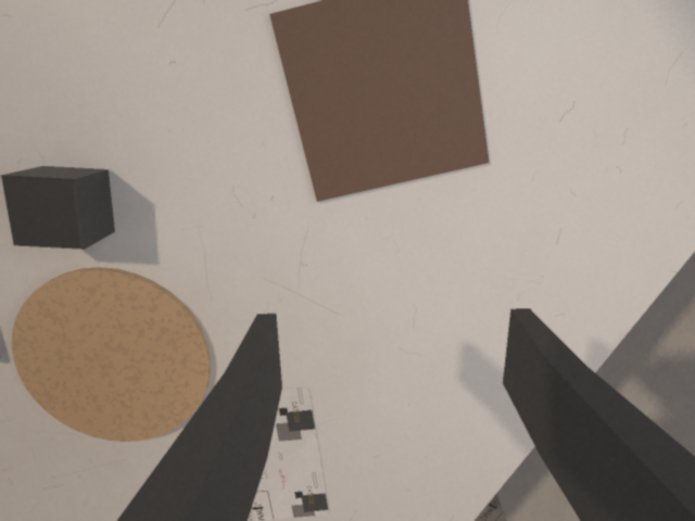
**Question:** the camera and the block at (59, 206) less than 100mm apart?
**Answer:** no

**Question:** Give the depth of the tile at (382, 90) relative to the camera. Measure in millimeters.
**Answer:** I'd estimate 198mm.

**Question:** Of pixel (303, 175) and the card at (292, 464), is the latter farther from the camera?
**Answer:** yes

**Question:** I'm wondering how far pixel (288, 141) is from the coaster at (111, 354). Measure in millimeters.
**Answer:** About 138mm apart.

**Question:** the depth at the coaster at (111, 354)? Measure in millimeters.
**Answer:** Maybe 236mm.

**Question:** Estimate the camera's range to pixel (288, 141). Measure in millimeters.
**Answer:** It's about 206mm away.

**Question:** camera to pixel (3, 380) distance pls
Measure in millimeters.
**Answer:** The depth is 245mm.

